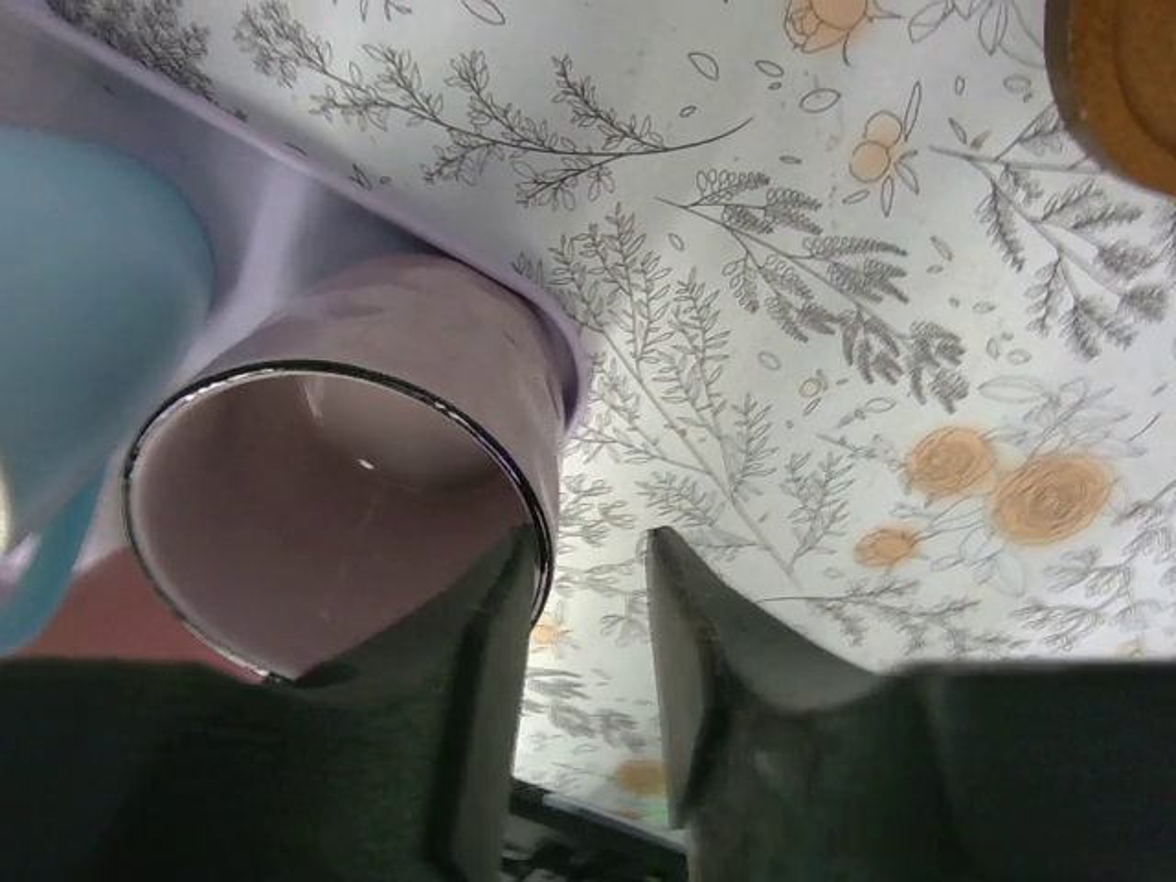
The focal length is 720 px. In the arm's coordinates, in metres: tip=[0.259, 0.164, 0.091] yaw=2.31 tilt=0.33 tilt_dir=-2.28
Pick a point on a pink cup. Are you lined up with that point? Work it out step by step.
Pink cup: at (357, 451)
Spot straight below the gripper: (605, 364)
Error right in the picture ≈ -0.078 m
Error up in the picture ≈ -0.025 m
Picture right, in the arm's axes = (cos(yaw), sin(yaw)) = (cos(2.31), sin(2.31)) = (-0.674, 0.739)
Picture up, in the arm's axes = (-sin(yaw), cos(yaw)) = (-0.739, -0.674)
Move = error right × picture right + error up × picture up = -0.078 × (-0.674, 0.739) + (-0.025) × (-0.739, -0.674) = (0.071, -0.041) m
Target = tip + move = (0.259, 0.164) + (0.071, -0.041) = (0.330, 0.123) m
Length of the move = √(0.071² + (-0.041)²) = 0.082 m
Lined up (within 0.02 m)? 0.082 ≥ 0.02, so no
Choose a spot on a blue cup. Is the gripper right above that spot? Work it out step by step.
Blue cup: at (107, 276)
Spot straight below the gripper: (605, 364)
Error right in the picture ≈ -0.106 m
Error up in the picture ≈ 0.047 m
Picture right, in the arm's axes = (cos(yaw), sin(yaw)) = (cos(2.31), sin(2.31)) = (-0.674, 0.739)
Picture up, in the arm's axes = (-sin(yaw), cos(yaw)) = (-0.739, -0.674)
Move = error right × picture right + error up × picture up = -0.106 × (-0.674, 0.739) + 0.047 × (-0.739, -0.674) = (0.037, -0.110) m
Target = tip + move = (0.259, 0.164) + (0.037, -0.110) = (0.296, 0.054) m
Length of the move = √(0.037² + (-0.110)²) = 0.116 m
Lined up (within 0.02 m)? 0.116 ≥ 0.02, so no
